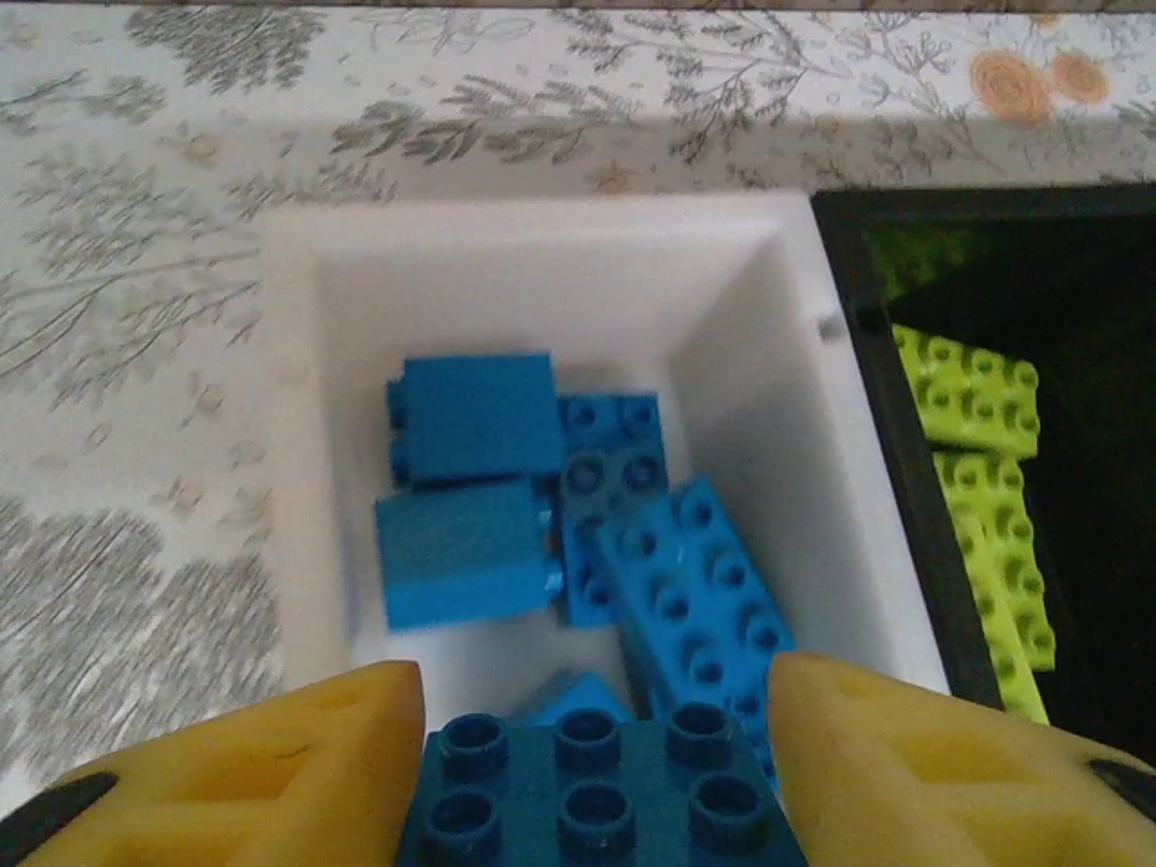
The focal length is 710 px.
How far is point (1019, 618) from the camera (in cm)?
20.9
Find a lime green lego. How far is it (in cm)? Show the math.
Position in the image: (972, 392)
Endpoints: (949, 443), (975, 349)
Size in pixels = √((975 − 949)² + (443 − 349)²) = 98 px
Actual size ≈ 3.2 cm
Depth = focal length × actual size / size in pixels = 710 × 3.2 / 98 = 23.2 cm
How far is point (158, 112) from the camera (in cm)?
21.9
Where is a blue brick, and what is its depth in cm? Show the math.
Position in the image: (472, 416)
Endpoints: (391, 424), (557, 413)
Size in pixels = √((557 − 391)² + (424 − 413)²) = 166 px
Actual size ≈ 4.2 cm
Depth = focal length × actual size / size in pixels = 710 × 4.2 / 166 = 18.0 cm
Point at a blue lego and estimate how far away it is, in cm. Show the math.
Position in the image: (587, 790)
Endpoints: (418, 785), (766, 785)
Size in pixels = 766 − 418 = 348 px
Actual size ≈ 4.4 cm
Depth = focal length × actual size / size in pixels = 710 × 4.4 / 348 = 9.0 cm
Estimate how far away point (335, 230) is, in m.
0.137
